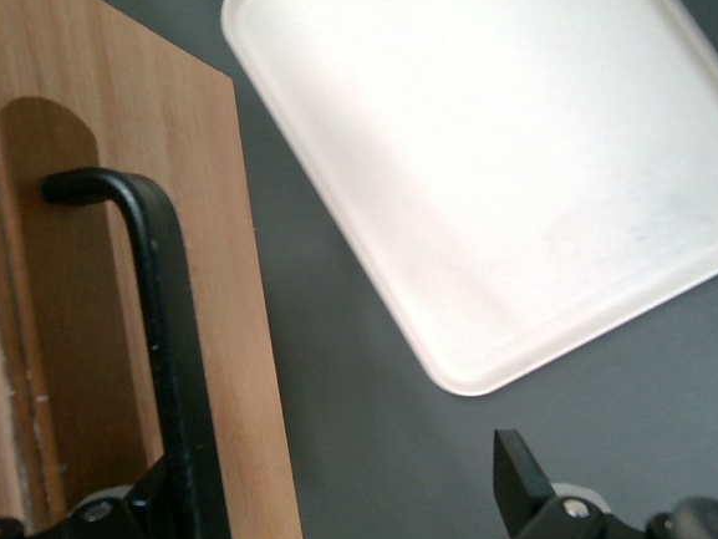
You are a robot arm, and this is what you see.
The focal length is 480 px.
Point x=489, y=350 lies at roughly 361 millimeters from the camera.
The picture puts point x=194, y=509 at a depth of 115 millimeters.
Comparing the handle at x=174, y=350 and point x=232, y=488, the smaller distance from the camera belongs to the handle at x=174, y=350.
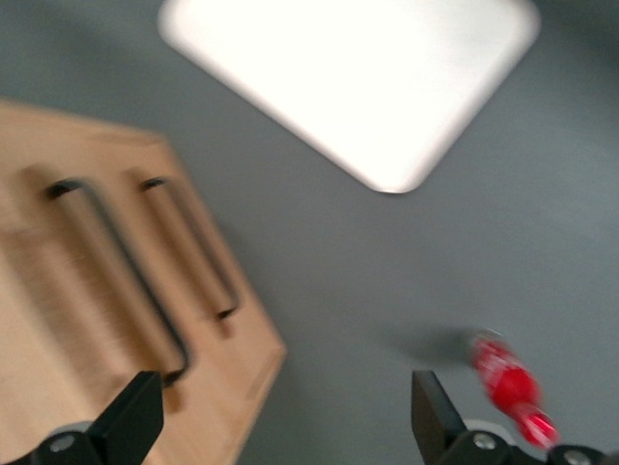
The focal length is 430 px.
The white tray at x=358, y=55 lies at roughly 524 millimeters from the camera.
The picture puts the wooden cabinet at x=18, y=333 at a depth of 239 millimeters.
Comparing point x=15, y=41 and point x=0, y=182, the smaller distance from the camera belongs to point x=0, y=182.
